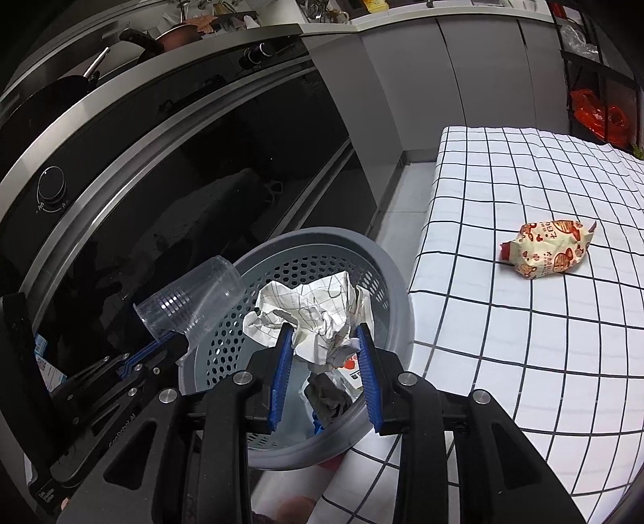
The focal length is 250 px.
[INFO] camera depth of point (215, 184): 36.2 cm
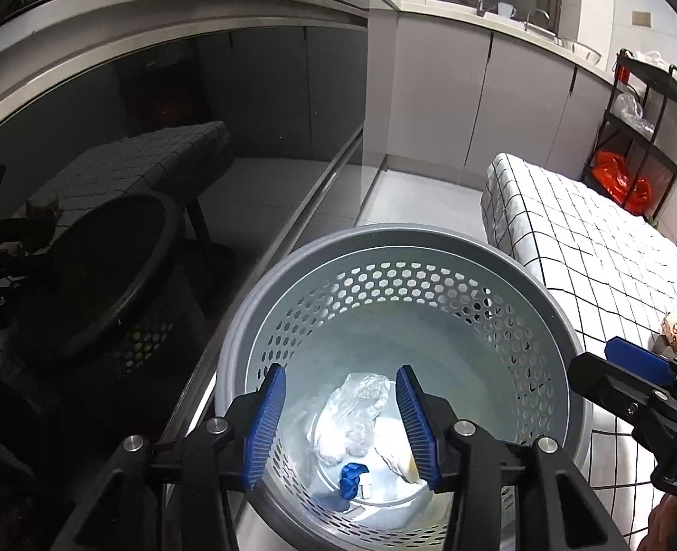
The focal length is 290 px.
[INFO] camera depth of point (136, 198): 14.7 cm
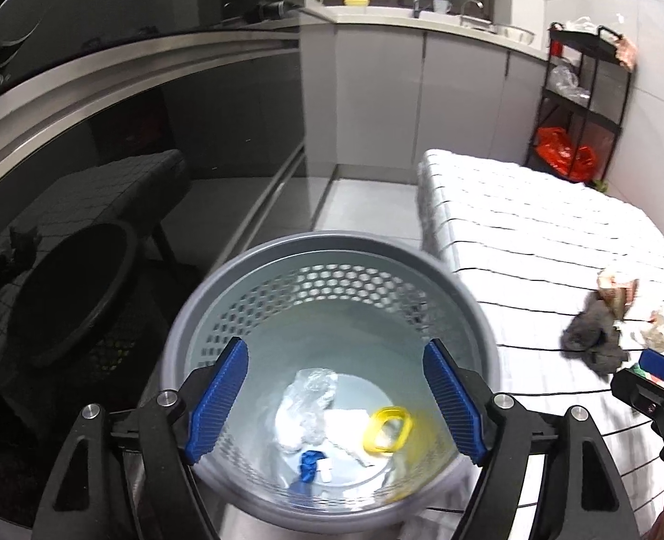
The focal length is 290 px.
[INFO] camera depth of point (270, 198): 55.5 cm
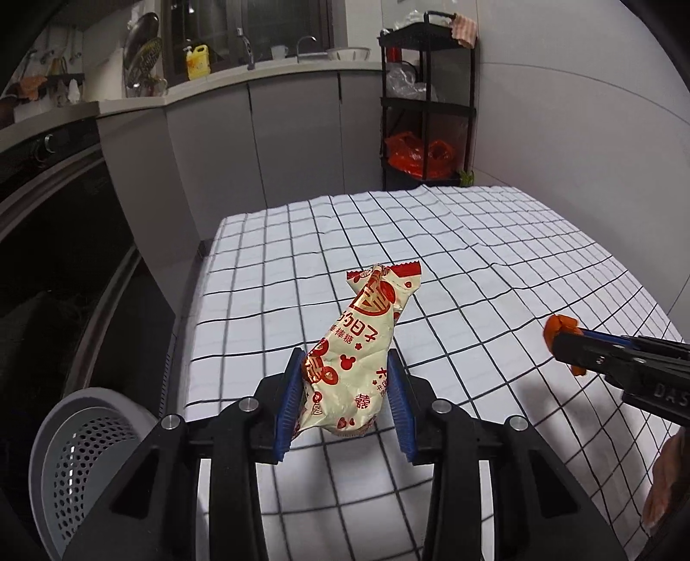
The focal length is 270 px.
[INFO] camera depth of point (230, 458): 5.2 cm
